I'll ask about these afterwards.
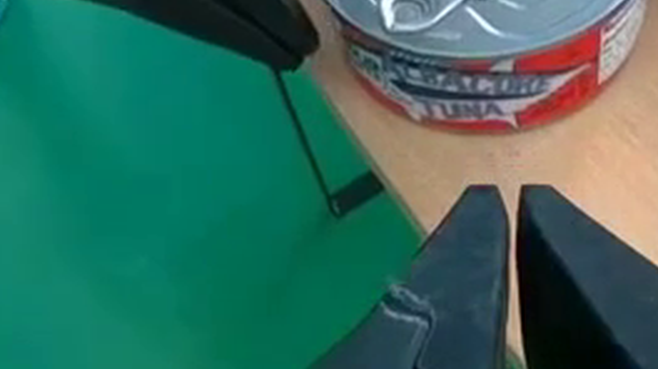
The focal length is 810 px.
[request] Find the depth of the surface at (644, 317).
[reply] 6.8 centimeters
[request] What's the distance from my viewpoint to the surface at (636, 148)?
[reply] 18.4 centimeters
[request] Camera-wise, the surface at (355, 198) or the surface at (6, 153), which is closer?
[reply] The surface at (355, 198)
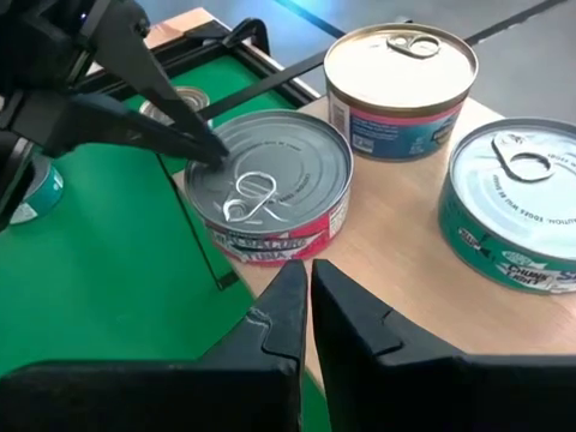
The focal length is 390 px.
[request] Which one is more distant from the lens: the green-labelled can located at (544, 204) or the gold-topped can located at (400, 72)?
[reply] The gold-topped can
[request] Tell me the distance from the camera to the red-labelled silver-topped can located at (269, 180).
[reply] 19.4 centimeters
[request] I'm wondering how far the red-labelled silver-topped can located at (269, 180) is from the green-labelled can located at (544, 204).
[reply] 12.4 centimeters
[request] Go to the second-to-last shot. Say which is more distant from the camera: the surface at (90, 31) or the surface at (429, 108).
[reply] The surface at (90, 31)
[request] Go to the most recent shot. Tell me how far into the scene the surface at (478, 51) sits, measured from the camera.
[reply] 202.5 centimeters
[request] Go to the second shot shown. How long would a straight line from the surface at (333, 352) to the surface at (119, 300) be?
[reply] 32.9 centimeters
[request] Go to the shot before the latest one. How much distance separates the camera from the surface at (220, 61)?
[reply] 42.4 centimeters
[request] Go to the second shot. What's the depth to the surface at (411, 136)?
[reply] 21.5 centimeters
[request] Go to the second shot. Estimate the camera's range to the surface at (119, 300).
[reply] 36.0 centimeters
